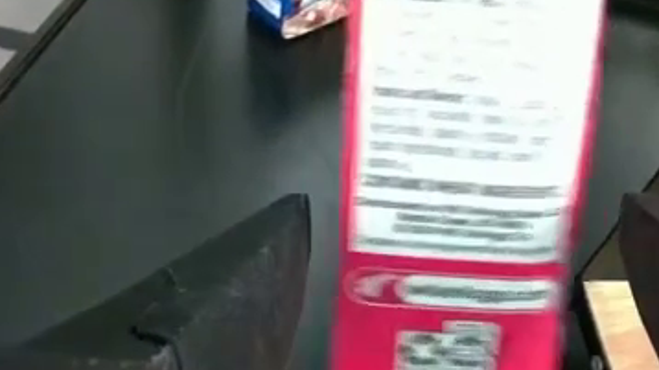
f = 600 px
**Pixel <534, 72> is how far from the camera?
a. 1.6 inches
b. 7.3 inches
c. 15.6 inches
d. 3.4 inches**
d

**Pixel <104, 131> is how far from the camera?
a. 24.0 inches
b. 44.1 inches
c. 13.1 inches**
c

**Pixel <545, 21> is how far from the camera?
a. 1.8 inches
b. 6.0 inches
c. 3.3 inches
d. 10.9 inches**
c

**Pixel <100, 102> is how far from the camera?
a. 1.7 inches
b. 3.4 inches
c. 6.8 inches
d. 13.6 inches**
d

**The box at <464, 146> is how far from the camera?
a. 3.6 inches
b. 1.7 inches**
a

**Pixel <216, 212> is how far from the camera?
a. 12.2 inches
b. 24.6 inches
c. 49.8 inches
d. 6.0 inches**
a

